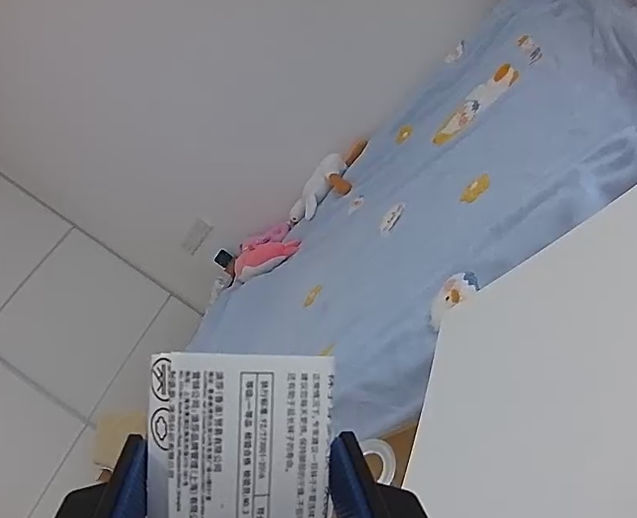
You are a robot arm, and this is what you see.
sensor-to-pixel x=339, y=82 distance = 1.59 metres
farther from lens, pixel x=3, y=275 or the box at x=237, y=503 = pixel x=3, y=275
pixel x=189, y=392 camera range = 0.09 metres
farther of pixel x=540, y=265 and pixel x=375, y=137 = pixel x=375, y=137
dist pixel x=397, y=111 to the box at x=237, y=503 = 1.61 metres
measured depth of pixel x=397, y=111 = 1.58 metres
